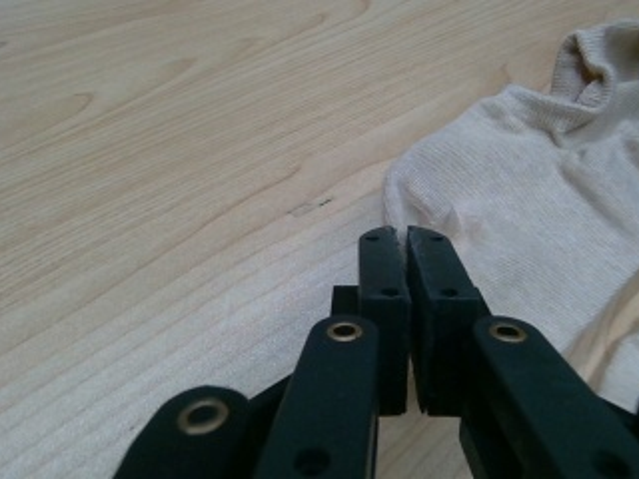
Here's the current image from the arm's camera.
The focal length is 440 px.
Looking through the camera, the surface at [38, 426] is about 4.9 inches away.
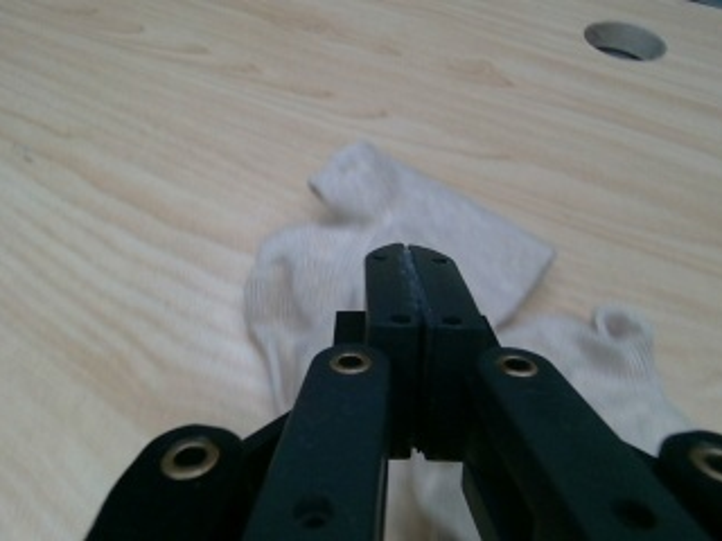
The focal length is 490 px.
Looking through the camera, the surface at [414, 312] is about 3.3 inches away.
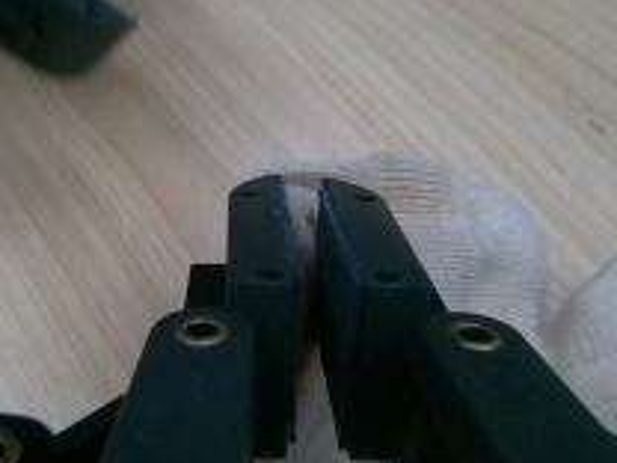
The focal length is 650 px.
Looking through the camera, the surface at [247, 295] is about 3.0 inches away.
